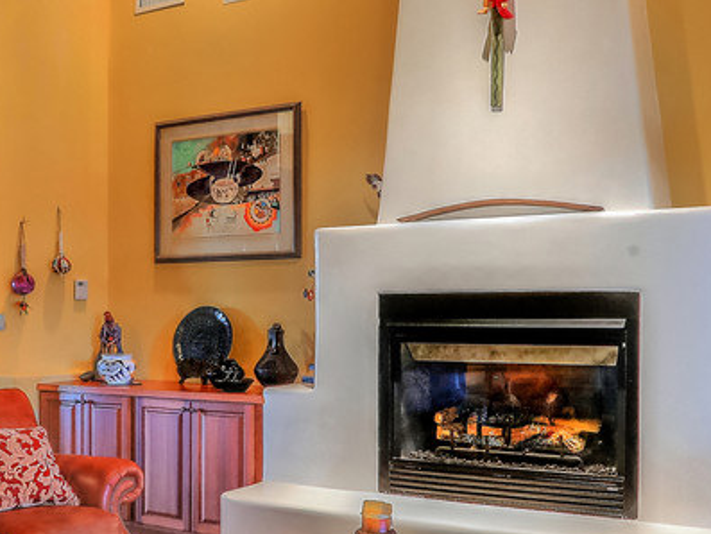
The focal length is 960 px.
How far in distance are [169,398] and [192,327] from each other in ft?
2.27

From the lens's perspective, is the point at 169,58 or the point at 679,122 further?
the point at 169,58

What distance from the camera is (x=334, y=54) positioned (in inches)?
211

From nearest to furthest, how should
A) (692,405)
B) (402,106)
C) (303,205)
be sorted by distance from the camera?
(692,405) < (402,106) < (303,205)

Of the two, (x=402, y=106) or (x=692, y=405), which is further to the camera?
(x=402, y=106)

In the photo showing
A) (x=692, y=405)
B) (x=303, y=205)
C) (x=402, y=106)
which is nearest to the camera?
(x=692, y=405)

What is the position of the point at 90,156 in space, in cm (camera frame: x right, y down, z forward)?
(-169, -69, 599)

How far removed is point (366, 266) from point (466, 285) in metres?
0.50

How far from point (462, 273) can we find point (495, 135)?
0.62 m

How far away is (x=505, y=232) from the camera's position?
4.15 meters

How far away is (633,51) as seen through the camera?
4.10 meters

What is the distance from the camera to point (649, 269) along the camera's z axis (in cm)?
390

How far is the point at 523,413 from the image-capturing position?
166 inches

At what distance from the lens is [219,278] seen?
222 inches

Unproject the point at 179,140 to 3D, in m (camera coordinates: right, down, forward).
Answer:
(-1.08, -0.76, 5.81)

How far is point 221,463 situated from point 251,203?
5.03ft

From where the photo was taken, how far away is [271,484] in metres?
4.61

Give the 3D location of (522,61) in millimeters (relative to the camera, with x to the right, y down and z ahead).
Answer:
(713, -886, 4273)

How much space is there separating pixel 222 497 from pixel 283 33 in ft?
8.73

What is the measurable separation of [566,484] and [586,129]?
4.86 feet

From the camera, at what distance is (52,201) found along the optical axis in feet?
19.0

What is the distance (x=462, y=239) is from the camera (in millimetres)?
4238
